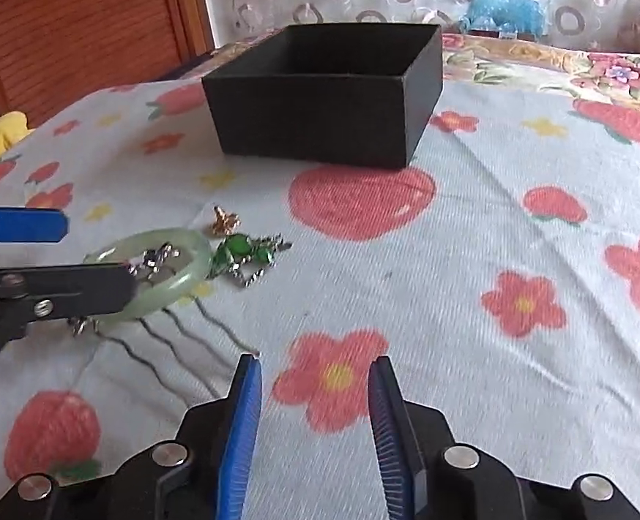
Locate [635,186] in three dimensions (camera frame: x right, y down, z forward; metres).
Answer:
(0.185, -0.043, 0.216)

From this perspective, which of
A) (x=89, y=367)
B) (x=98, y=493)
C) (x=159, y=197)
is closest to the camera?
(x=98, y=493)

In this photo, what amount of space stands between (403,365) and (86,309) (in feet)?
0.375

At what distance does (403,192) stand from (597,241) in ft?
0.345

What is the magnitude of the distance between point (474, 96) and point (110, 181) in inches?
10.98

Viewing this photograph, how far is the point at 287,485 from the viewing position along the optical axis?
0.424 feet

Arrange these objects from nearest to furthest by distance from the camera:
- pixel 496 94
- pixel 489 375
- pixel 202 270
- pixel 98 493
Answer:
pixel 98 493 < pixel 489 375 < pixel 202 270 < pixel 496 94

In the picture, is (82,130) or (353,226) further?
(82,130)

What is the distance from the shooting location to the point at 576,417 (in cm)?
12.9

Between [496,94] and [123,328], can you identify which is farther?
[496,94]

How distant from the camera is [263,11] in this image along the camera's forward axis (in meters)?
2.068

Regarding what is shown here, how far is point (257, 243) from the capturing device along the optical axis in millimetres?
215

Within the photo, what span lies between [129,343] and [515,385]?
15.5cm

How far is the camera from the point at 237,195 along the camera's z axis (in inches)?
10.00

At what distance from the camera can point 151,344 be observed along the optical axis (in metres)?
0.180

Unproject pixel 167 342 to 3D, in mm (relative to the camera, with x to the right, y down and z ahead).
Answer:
(-64, 35, 179)

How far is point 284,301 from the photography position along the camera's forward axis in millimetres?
188

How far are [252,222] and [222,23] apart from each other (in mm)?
2381

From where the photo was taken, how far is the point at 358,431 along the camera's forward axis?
141 mm

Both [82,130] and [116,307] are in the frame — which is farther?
[82,130]

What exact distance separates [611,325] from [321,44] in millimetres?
292

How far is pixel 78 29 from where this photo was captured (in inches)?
36.14

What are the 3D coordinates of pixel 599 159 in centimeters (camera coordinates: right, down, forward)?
(17.7, -6.4, 24.1)
